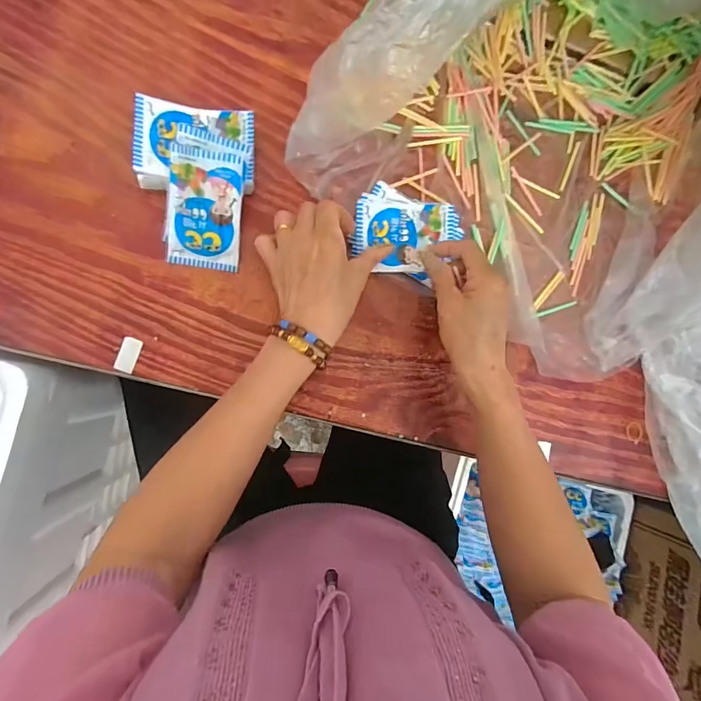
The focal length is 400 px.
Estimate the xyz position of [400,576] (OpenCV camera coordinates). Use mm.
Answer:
(34, 153, 274)

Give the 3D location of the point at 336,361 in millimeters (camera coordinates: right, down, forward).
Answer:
(-14, 11, 414)

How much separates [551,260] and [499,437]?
22.8cm

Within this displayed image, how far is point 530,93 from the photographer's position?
457 millimetres

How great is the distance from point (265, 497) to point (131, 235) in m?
0.344

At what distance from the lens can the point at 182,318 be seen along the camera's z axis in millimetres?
392

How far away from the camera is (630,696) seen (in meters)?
0.221

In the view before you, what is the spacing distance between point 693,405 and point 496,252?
0.266 metres

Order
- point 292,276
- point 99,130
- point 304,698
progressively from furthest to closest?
1. point 99,130
2. point 292,276
3. point 304,698

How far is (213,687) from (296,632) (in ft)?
0.164

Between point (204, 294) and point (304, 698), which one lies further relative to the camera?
point (204, 294)

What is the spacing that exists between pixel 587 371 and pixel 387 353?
0.757ft

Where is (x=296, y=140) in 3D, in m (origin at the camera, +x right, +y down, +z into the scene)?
(-0.042, -0.162, 0.313)

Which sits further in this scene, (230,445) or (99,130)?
(99,130)

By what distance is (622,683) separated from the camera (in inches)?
8.97

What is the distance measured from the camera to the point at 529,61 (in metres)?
0.457

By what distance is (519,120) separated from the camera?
0.456 m

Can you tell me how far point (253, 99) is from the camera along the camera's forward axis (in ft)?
1.365

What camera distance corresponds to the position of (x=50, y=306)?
0.376 metres

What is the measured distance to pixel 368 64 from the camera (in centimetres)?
26.9

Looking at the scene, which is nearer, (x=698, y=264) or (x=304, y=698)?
(x=304, y=698)

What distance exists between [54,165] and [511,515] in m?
0.524

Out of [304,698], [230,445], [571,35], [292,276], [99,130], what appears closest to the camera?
[304,698]
